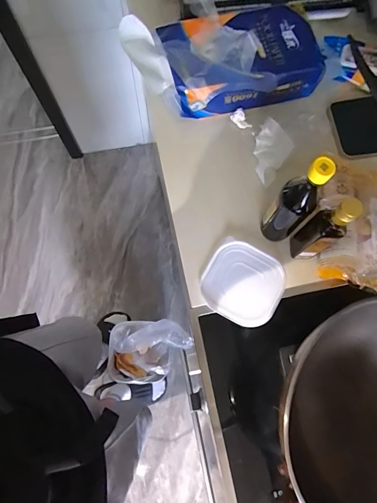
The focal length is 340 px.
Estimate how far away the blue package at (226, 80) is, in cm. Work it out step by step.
Endpoints: (171, 74), (317, 44)
True span ≈ 30.6 cm
Apparent span = √((317 − 171)² + (74 − 44)²) = 149 px
Depth = focal length × true span ÷ apparent span = 340 × 30.6 ÷ 149 = 69.8 cm
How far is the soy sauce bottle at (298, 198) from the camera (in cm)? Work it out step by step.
Endpoints: (262, 234), (335, 162)
True span ≈ 17.1 cm
Apparent span = √((335 − 262)² + (234 − 162)²) = 103 px
Depth = focal length × true span ÷ apparent span = 340 × 17.1 ÷ 103 = 56.4 cm
